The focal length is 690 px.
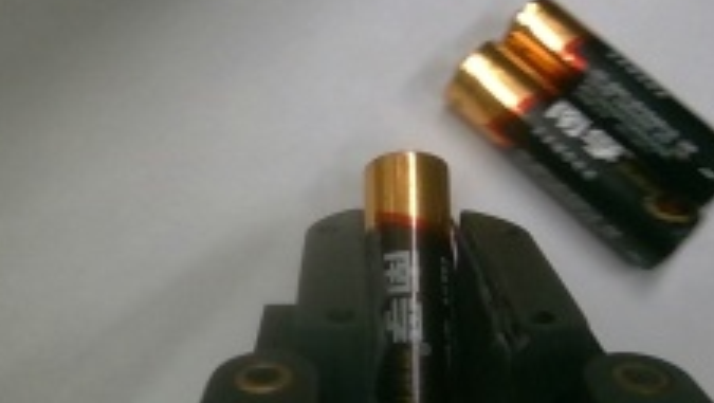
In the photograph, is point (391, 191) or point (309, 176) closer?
point (391, 191)

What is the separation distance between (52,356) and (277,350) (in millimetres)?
50

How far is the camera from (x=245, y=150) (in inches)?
4.92

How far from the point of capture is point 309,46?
0.137m

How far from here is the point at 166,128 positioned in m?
0.124

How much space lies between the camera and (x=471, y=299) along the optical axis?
0.086 m

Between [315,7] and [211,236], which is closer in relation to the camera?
[211,236]

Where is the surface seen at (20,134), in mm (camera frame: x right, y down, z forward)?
(-58, -12, 119)

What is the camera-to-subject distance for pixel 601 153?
121mm

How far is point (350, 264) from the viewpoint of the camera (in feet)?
0.284

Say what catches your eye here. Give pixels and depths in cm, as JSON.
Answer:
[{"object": "battery", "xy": [407, 309], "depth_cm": 9.1}]

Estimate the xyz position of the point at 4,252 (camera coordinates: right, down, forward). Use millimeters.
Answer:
(-57, 8, 110)

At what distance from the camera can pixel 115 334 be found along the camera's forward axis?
10.8 centimetres

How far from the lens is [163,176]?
0.394 ft

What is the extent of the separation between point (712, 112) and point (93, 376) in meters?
0.132
